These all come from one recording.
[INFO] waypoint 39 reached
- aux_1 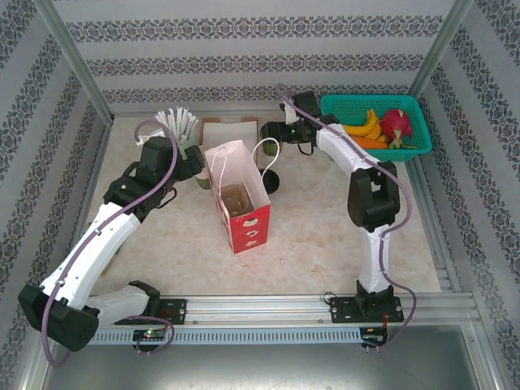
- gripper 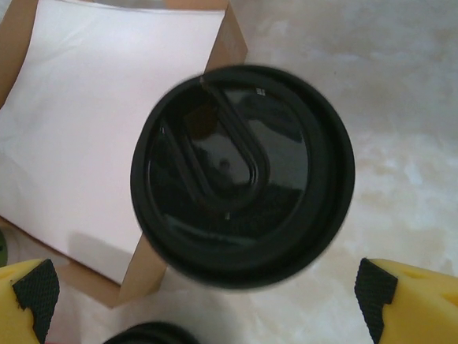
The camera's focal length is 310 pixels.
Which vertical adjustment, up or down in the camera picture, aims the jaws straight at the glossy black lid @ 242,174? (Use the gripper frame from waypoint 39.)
up

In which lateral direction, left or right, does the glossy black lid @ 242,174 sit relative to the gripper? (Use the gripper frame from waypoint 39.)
right

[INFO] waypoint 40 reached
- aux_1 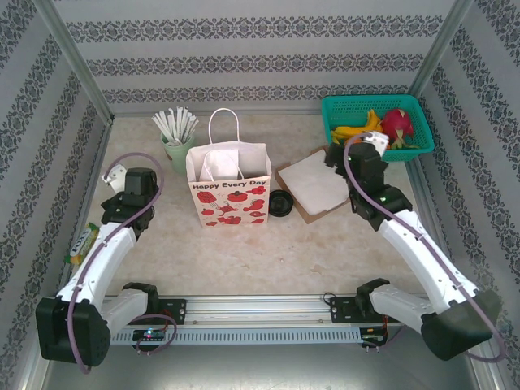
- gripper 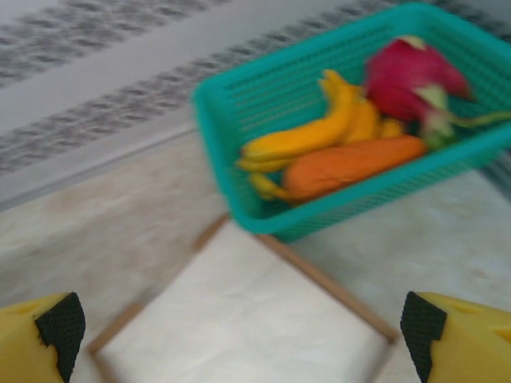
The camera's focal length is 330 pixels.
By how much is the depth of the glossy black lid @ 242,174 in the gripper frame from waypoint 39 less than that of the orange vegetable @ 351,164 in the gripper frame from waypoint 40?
23.3 centimeters

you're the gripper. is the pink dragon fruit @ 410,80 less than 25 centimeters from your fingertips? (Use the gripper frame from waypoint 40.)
no

